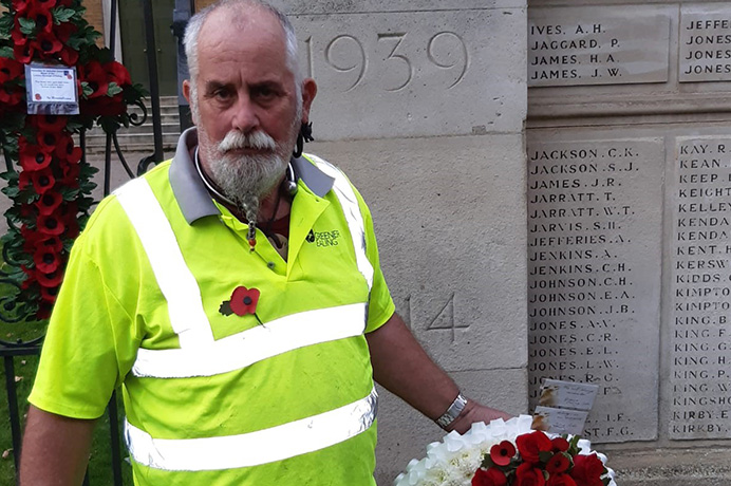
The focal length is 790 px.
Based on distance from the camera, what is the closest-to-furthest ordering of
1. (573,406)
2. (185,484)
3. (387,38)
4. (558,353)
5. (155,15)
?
(185,484)
(573,406)
(387,38)
(558,353)
(155,15)

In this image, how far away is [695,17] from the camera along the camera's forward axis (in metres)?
3.61

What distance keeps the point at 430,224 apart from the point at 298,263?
5.19ft

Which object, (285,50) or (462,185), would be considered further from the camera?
(462,185)

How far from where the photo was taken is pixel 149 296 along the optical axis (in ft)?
5.48

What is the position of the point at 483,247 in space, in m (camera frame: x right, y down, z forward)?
(0.50, 0.02, 3.38)

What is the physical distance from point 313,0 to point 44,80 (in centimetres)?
106

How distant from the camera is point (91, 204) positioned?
2.96 metres

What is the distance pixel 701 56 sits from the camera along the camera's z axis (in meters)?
3.65

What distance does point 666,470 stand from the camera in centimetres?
388

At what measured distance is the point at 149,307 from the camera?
1673 millimetres

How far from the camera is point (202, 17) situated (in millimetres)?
1750

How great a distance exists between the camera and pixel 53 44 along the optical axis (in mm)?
2787

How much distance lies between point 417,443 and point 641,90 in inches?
75.3

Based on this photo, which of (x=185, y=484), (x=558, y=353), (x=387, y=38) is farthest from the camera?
(x=558, y=353)

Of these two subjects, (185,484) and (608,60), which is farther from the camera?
(608,60)

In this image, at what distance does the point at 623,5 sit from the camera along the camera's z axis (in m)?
3.58

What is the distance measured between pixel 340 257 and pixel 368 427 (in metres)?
0.42

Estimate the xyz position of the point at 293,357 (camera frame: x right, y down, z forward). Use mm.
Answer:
(-159, 252, 1743)

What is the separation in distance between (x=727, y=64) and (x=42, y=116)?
297 centimetres

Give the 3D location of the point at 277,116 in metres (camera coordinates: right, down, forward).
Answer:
(-0.20, -0.28, 1.76)

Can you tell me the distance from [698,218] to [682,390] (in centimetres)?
85

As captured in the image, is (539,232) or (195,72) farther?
(539,232)
